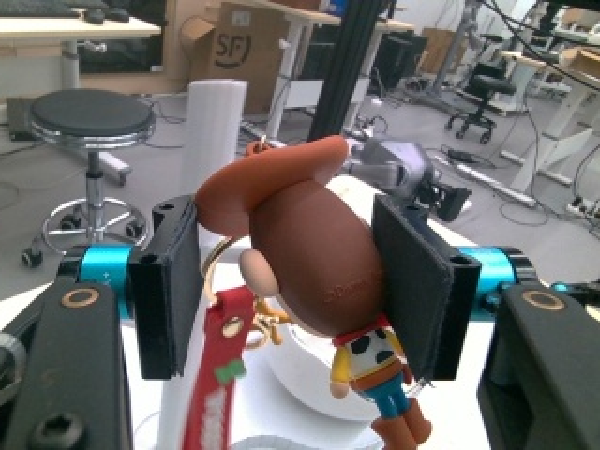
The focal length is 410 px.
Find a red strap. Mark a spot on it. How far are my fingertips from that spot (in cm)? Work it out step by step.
Where the fingertips would meet: pixel (284, 251), depth ~ 11.4 cm
Red strap: pixel (231, 312), depth ~ 16.8 cm
Forward = object depth - fingertip depth = 16.8 - 11.4 = 5.4 cm
Right of the fingertips ~ -1.7 cm
Down from the fingertips ~ 2.9 cm
Distance = sqrt(forward**2 + right**2 + down**2) = sqrt(5.4**2 + (-1.7)**2 + 2.9**2) = 6.4 cm
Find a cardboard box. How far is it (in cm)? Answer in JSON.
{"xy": [231, 47], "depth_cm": 237.2}
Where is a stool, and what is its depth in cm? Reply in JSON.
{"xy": [490, 85], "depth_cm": 304.8}
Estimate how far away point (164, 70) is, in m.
2.629
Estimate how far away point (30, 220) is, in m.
1.442
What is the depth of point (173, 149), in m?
2.116
